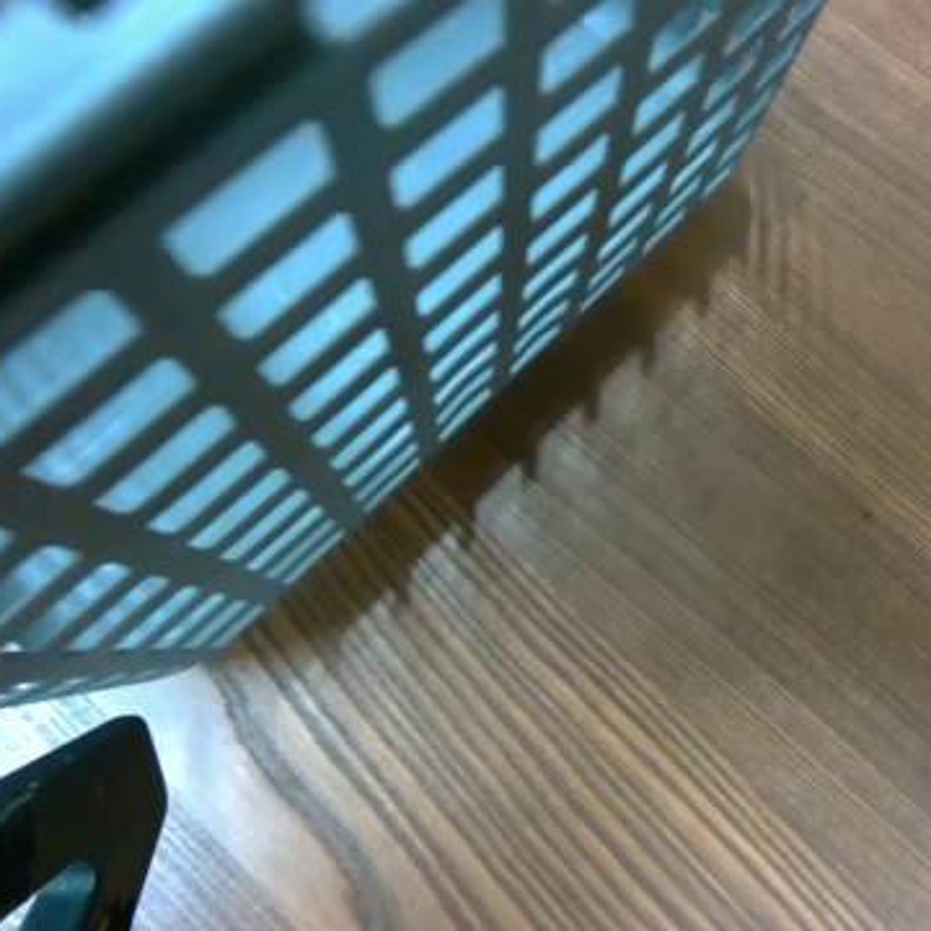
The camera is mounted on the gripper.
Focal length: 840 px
The large grey-blue plastic basket at column 184, row 244 sits 3 inches from the gripper's fingertips.
